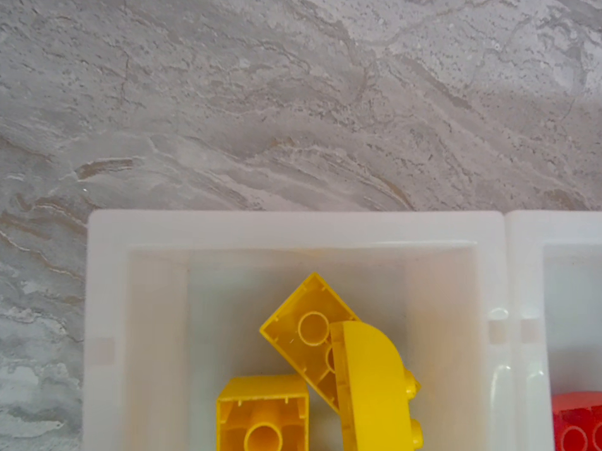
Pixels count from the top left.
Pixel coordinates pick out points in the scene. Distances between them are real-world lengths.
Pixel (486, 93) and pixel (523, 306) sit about 133mm from each other.
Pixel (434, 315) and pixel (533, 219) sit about 53mm from each other.
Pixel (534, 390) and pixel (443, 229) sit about 53mm from each other.
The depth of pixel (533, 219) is 125mm.
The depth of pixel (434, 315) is 160mm.
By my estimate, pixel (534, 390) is 117mm from the camera.
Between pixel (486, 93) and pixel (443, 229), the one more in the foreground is pixel (443, 229).
